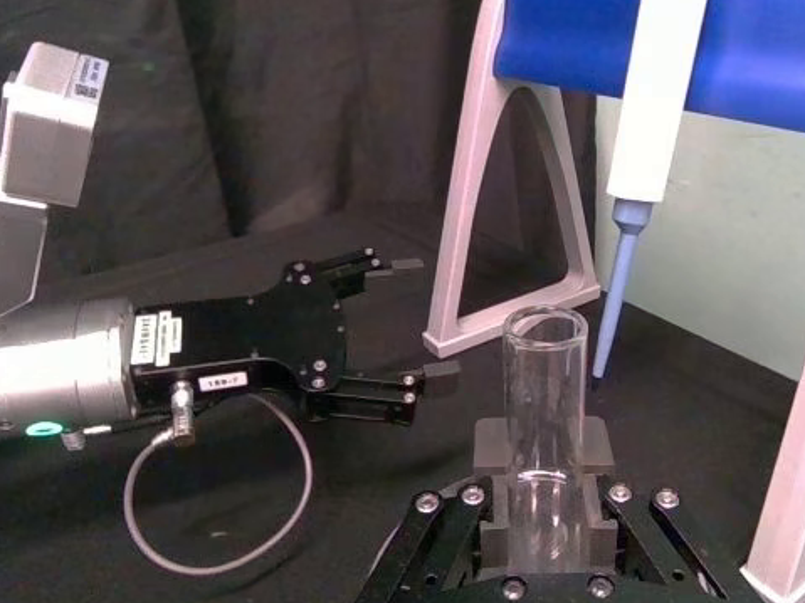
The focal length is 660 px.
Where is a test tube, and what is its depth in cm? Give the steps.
Position in the image: (536, 328)
Opposite edges: (510, 440), (580, 440)
Size in pixels = 580 − 510 = 70 px
Real size ≈ 1.5 cm
Distance = focal length × real size / size in pixels = 660 × 1.5 / 70 = 14.1 cm
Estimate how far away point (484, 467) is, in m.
0.144
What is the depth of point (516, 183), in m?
0.961
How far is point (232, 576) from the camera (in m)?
0.330
